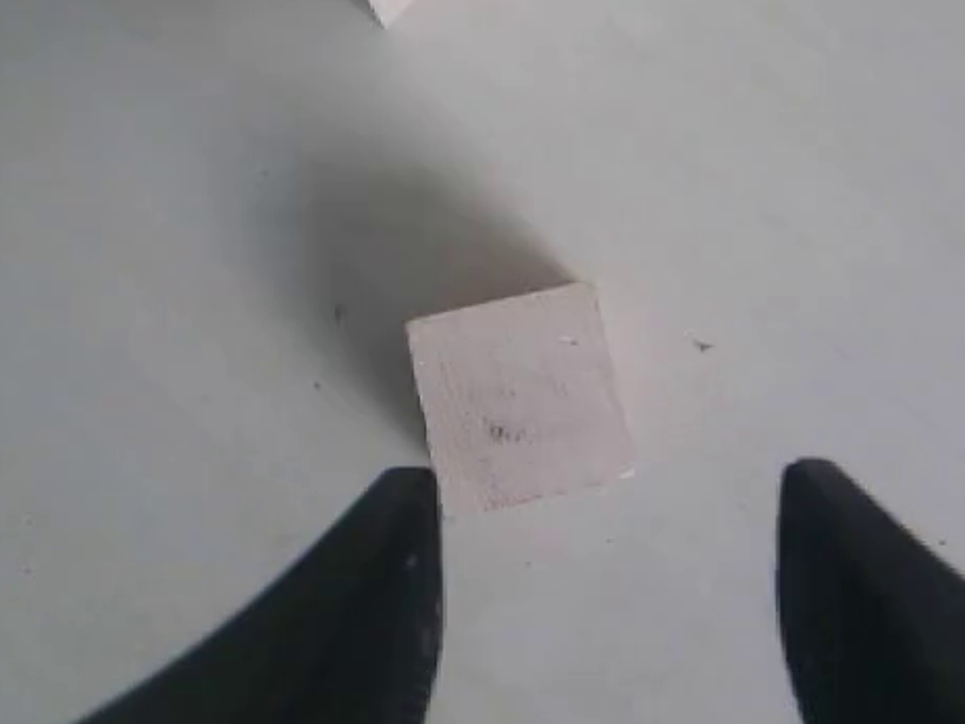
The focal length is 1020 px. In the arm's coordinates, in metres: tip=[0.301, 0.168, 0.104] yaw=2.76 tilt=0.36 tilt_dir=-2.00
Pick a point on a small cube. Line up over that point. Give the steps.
Small cube: pixel (514, 373)
Where the gripper would land: (590, 431)
Error right in the image: about -0.015 m
Error up in the image: about 0.011 m
Image right, in the arm's axes = (cos(yaw), sin(yaw)) = (cos(2.76), sin(2.76)) = (-0.928, 0.372)
Image up, in the arm's axes = (-sin(yaw), cos(yaw)) = (-0.372, -0.928)
Move = error right * image right + error up * image up = -0.015 * (-0.928, 0.372) + 0.011 * (-0.372, -0.928) = (0.010, -0.016) m
New position = tip + move = (0.301, 0.168) + (0.010, -0.016) = (0.311, 0.152) m
Distance to move = sqrt(0.010^2 + (-0.016)^2) = 0.019 m
Lined up before the move (within 0.02 m)? 0.019 < 0.02, so yes
